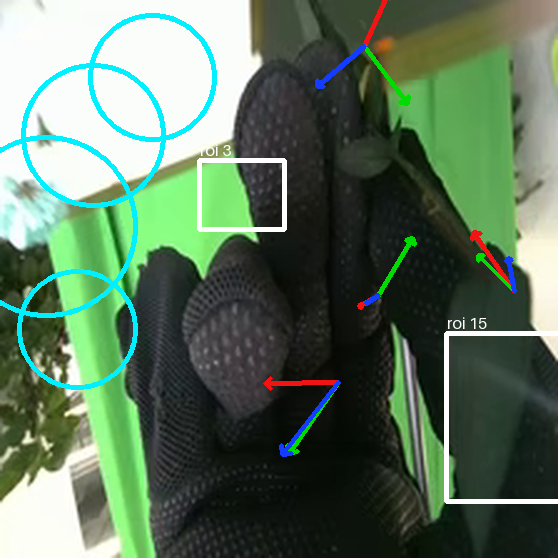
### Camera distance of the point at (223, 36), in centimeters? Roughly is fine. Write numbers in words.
seventeen centimetres

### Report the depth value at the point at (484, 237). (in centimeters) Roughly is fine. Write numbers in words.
one hundred twenty-five centimetres

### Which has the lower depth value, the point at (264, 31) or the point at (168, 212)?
the point at (264, 31)

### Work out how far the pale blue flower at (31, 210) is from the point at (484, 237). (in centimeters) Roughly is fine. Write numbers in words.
one hundred fifty-two centimetres

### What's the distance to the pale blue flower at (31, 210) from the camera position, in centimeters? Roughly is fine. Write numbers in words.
twenty centimetres

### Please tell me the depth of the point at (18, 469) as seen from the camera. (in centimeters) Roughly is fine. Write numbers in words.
two hundred thirty-two centimetres

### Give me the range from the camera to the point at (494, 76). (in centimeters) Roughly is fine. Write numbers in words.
one hundred twenty-one centimetres

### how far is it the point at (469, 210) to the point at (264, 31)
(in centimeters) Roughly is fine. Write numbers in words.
one hundred thirty-seven centimetres

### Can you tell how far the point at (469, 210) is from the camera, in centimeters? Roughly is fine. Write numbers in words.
one hundred twenty-four centimetres

